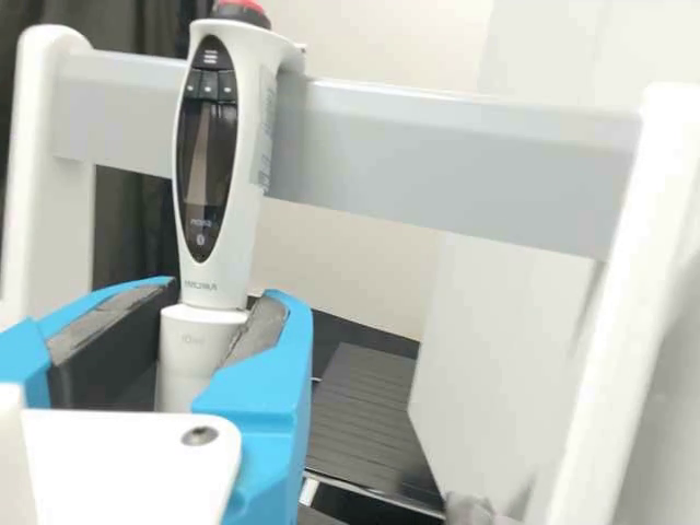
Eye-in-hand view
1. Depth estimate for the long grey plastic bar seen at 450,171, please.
Roughly 18.0 cm.
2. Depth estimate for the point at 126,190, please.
Roughly 108.2 cm.
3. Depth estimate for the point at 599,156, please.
Roughly 16.4 cm.
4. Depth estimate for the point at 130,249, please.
Roughly 113.0 cm.
